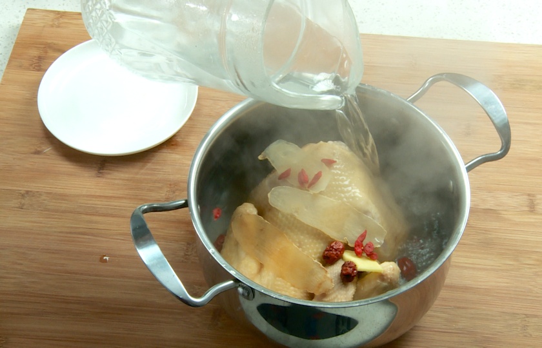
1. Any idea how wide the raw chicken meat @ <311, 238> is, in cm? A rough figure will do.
I'd estimate 13cm.
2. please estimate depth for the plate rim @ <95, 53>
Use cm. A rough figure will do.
I'd say 76cm.
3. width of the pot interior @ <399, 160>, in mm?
I'd say 204mm.
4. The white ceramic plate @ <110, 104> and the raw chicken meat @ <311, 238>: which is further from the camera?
the white ceramic plate
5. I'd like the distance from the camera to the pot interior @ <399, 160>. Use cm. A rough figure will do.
Close to 65cm.
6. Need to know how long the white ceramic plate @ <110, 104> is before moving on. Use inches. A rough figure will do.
Roughly 5in at its longest.
